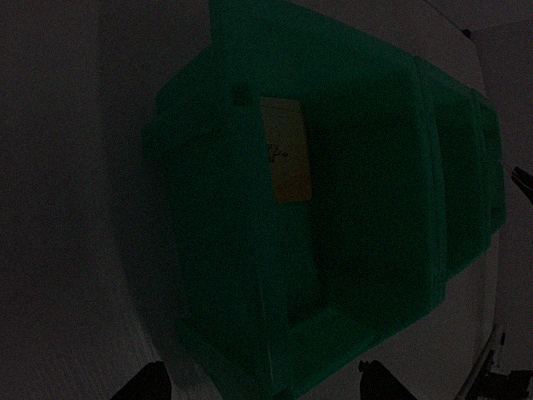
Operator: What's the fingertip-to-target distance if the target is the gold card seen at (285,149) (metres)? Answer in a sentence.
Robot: I'd put it at 0.125 m.
